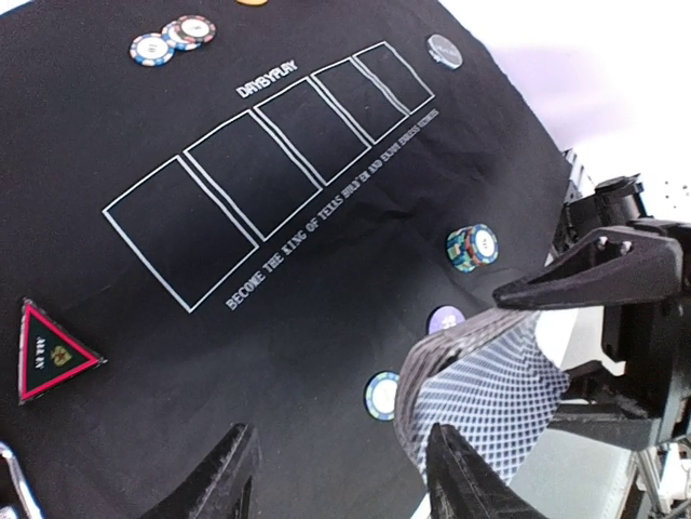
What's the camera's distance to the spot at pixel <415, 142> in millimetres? 380 millimeters
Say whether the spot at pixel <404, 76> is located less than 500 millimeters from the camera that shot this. Yes
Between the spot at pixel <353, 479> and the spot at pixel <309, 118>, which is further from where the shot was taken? The spot at pixel <309, 118>
